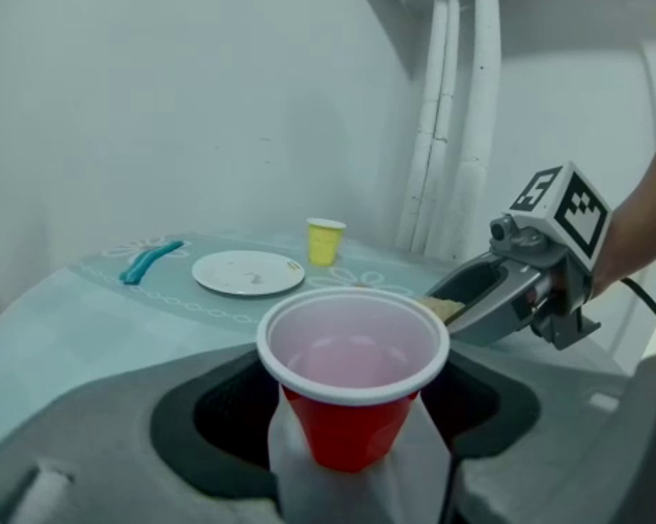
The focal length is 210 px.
Query: Measure how far pixel column 187, row 199 and pixel column 481, row 181 are from each other. [mm]
Result: Approximately 887 millimeters
Query: How far does pixel column 185, row 317 lie from the point of view of this shot? [mm]
Result: Approximately 188 millimeters
Query: Depth reading at pixel column 481, row 181? [mm]
Result: Approximately 473 millimeters
Query: How much is the distance from pixel column 226, row 102 to pixel column 487, row 241? [mm]
Result: Approximately 1027 millimeters
Query: Determine whether pixel column 187, row 199 is positioned at a distance of less than 300 millimeters from the camera. Reply YES or NO.
Result: NO
